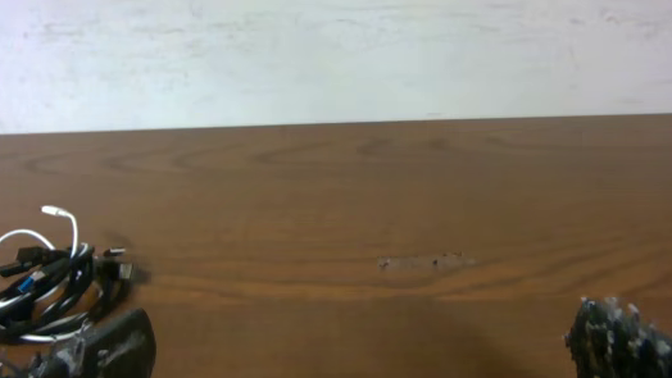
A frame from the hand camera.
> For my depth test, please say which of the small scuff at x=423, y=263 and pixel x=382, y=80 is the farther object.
Pixel x=382, y=80
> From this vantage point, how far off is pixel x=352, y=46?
55.8 cm
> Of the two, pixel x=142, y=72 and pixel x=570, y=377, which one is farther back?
Pixel x=142, y=72
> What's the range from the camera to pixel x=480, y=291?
31.6 cm
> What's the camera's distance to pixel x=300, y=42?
55.9 cm
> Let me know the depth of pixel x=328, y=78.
58.2 cm
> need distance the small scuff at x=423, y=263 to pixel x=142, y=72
48.0 cm
